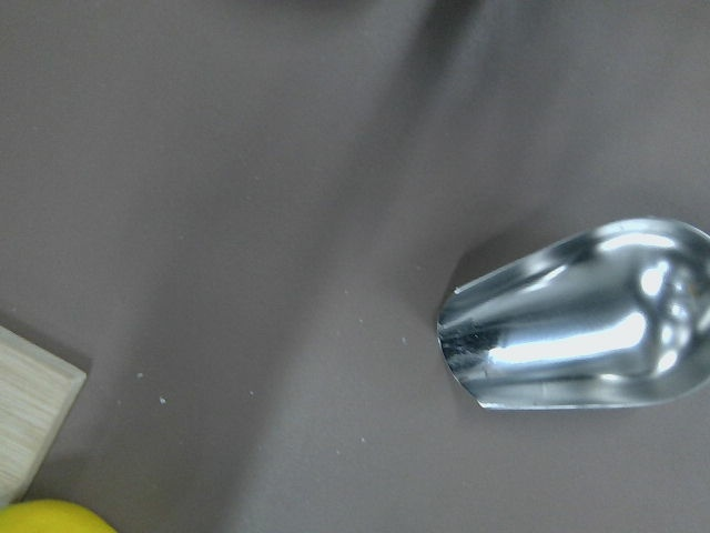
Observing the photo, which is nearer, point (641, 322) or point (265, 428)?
point (641, 322)

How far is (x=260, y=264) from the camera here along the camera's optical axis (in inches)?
11.57

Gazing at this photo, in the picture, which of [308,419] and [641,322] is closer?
[641,322]

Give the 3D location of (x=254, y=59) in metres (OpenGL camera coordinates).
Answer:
(-0.057, 0.115, -0.287)

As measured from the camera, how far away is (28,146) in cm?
28.9

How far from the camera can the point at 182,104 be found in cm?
28.8

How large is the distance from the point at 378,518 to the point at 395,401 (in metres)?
0.070

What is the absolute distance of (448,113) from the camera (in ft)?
0.952

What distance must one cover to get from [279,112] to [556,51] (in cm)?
16.0

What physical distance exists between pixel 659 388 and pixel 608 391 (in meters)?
0.027

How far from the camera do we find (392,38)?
0.287 m

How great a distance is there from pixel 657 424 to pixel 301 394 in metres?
0.210

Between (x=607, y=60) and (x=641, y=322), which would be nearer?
(x=641, y=322)

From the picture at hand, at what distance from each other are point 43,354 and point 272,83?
7.80 inches

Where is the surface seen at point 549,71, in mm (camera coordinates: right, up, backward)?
(109, 109, -289)

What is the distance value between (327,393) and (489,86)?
198mm

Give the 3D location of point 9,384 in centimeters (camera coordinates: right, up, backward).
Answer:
(-19.1, -6.6, -28.1)

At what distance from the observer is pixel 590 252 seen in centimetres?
26.8

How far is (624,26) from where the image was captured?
0.945ft

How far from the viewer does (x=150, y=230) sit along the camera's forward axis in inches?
11.50

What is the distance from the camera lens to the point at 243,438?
0.299 meters
